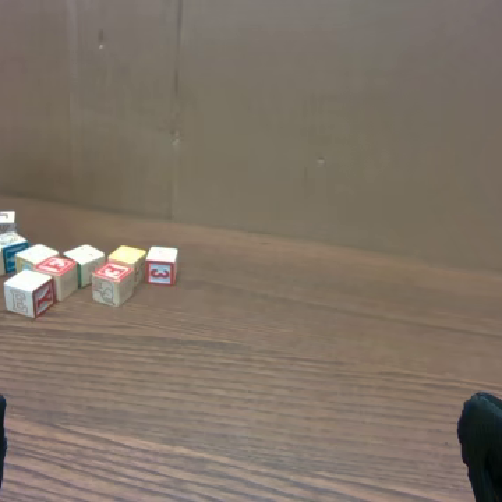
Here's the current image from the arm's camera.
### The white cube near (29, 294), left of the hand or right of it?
left

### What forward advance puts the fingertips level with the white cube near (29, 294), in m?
0.270 m

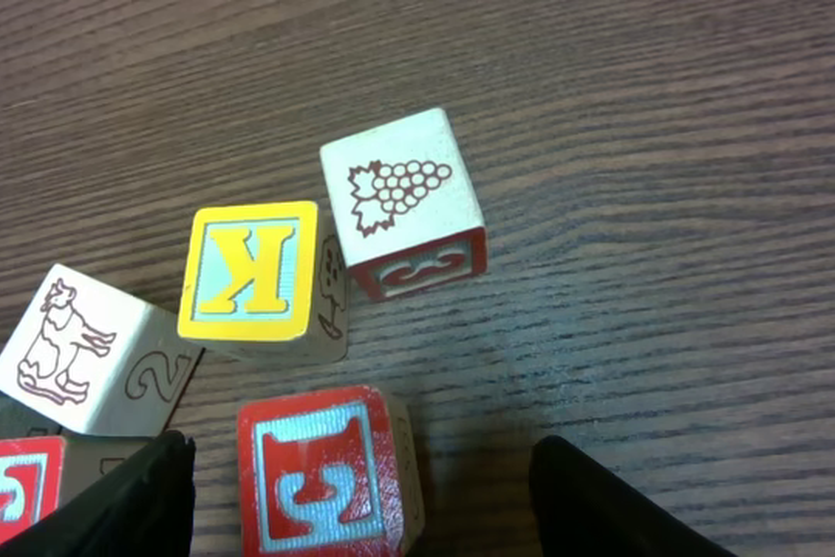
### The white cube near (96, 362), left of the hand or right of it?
left

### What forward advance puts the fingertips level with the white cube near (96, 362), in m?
0.017 m

